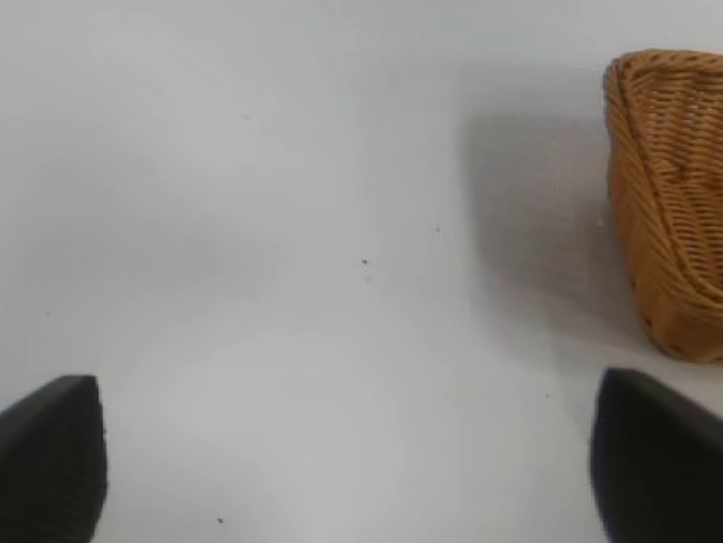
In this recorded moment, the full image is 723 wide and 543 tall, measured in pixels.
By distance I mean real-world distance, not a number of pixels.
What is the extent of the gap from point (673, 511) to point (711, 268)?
406mm

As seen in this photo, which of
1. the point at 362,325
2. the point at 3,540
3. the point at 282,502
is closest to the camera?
the point at 3,540

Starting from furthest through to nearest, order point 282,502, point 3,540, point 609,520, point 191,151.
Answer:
point 191,151, point 282,502, point 609,520, point 3,540

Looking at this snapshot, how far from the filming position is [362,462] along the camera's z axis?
0.396 m

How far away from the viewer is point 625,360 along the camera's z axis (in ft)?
1.465

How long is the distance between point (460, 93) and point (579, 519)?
12.18 inches

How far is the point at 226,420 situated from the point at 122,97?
0.818ft

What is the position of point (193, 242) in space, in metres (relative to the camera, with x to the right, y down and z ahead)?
(-0.099, -0.017, 0.466)

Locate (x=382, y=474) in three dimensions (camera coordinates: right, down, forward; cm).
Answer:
(1.0, 10.0, 39.4)

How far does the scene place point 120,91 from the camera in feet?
1.763

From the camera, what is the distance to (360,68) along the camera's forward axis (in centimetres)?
57.9

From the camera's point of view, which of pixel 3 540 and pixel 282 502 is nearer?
pixel 3 540

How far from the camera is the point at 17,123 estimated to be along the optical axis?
50.9 centimetres

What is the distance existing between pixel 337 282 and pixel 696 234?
220 millimetres

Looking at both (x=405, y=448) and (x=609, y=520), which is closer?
(x=609, y=520)

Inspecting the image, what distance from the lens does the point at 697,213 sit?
499 millimetres

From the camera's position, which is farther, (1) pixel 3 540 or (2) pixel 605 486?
(2) pixel 605 486

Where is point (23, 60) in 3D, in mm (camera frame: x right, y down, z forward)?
(-230, -144, 546)

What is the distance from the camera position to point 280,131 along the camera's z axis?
530 mm

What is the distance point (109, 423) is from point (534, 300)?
0.242m

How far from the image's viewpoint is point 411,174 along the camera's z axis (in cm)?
51.8

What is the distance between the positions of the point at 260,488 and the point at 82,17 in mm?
381

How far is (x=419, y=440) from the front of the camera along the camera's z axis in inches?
15.99
